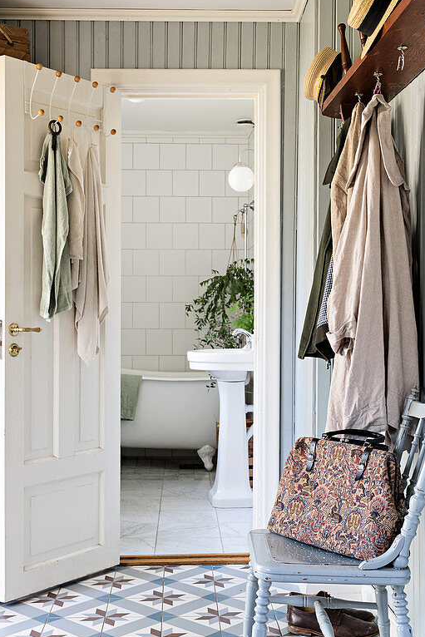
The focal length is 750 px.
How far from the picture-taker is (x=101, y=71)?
3381 millimetres

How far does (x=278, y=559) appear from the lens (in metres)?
1.96

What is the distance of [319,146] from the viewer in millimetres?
2986

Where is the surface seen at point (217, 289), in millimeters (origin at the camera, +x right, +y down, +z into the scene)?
(38, -216, 5631)

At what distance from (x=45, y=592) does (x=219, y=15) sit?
262 cm

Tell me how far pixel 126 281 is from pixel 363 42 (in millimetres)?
3867

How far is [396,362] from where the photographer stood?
7.25ft

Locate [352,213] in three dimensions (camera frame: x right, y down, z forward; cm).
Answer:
(42, -32, 226)

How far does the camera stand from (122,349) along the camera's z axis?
236 inches

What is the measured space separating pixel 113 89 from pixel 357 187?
1.55 metres

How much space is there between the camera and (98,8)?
334cm

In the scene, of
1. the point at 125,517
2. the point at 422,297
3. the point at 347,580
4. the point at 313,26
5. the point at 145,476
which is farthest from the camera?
the point at 145,476

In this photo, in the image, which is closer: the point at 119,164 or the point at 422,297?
the point at 422,297

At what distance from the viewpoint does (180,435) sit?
5.32 metres

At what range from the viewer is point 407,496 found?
208 centimetres

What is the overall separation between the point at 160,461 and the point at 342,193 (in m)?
3.71

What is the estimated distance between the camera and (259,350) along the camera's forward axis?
3439 mm

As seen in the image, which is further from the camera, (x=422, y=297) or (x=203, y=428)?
(x=203, y=428)

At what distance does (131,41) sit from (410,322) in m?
1.99

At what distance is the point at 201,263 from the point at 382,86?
12.1ft

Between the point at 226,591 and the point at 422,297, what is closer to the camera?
the point at 422,297

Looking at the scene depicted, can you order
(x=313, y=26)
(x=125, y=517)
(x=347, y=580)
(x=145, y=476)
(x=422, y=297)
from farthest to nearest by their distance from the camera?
(x=145, y=476) → (x=125, y=517) → (x=313, y=26) → (x=422, y=297) → (x=347, y=580)

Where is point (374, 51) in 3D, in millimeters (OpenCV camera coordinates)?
(452, -743, 2077)
